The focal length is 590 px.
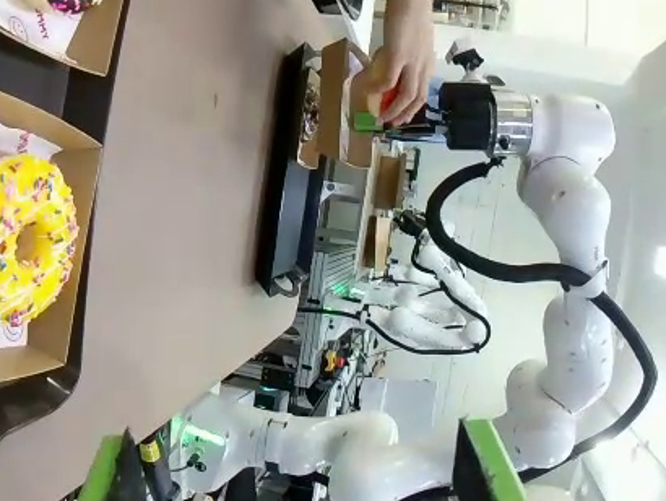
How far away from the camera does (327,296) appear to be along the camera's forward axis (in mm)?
2681

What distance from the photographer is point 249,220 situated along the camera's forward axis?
0.84m

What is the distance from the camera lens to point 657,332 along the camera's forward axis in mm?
3357

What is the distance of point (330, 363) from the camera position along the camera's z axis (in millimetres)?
2796

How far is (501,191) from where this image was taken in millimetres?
4639

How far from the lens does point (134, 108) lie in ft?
1.52

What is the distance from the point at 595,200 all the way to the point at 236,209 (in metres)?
0.48

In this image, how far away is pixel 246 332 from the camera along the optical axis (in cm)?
90.7

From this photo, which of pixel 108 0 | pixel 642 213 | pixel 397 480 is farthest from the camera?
pixel 642 213

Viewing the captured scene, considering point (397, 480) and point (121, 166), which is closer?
point (121, 166)

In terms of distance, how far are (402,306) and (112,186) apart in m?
2.31

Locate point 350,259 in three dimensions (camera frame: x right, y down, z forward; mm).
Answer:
(85, 44, 2909)

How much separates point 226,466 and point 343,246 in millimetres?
1859

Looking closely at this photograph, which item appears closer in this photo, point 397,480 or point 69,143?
point 69,143

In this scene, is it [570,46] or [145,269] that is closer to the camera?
[145,269]

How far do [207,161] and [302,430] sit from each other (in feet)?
2.03

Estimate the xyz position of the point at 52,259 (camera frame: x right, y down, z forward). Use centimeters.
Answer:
(-16.4, 0.5, 31.9)

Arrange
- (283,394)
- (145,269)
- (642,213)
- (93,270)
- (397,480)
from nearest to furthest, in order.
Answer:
(93,270) < (145,269) < (397,480) < (283,394) < (642,213)

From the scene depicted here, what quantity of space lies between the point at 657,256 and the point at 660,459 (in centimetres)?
134.2

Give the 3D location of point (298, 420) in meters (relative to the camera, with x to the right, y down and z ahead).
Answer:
(-0.065, 0.324, 1.091)

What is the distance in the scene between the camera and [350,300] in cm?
284.8

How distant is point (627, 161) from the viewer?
13.701 ft

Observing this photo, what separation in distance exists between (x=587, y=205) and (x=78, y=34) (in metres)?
0.63
